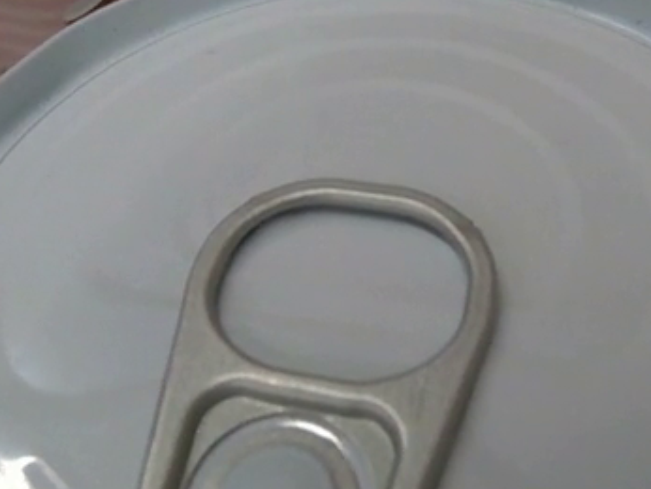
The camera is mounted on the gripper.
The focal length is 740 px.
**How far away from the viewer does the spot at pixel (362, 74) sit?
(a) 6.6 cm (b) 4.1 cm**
(a) 6.6 cm

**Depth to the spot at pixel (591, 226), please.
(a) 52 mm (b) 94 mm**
(a) 52 mm

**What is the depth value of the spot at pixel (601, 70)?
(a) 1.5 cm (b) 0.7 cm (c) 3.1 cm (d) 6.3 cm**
(d) 6.3 cm

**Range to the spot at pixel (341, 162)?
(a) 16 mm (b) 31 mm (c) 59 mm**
(c) 59 mm

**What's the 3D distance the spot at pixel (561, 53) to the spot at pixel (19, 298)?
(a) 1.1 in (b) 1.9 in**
(b) 1.9 in

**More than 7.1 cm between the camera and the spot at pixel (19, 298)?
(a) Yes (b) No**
(b) No

